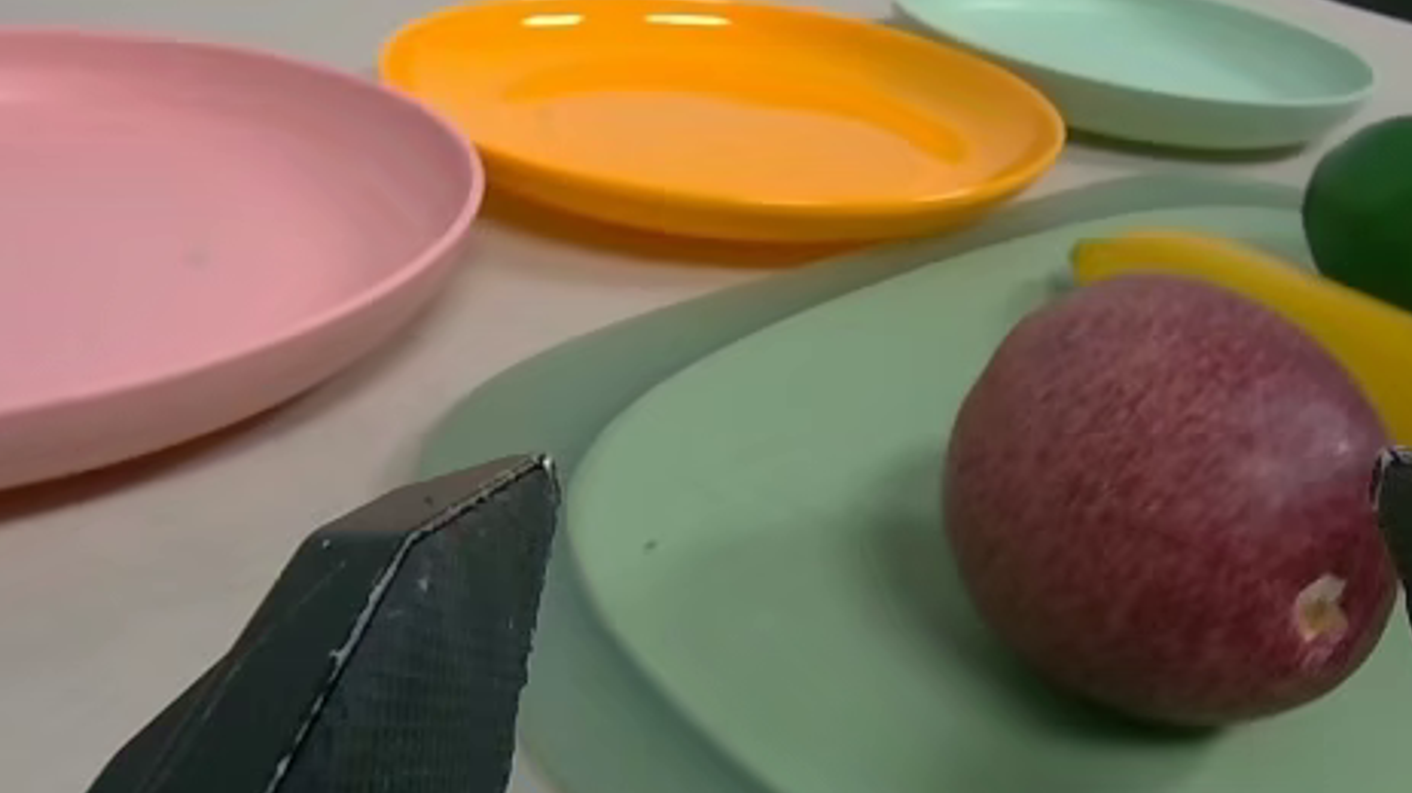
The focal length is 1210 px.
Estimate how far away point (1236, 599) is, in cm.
13.6
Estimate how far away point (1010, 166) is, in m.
0.34
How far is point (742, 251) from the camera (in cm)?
29.4
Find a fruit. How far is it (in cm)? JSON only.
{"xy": [1160, 452], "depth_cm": 13.9}
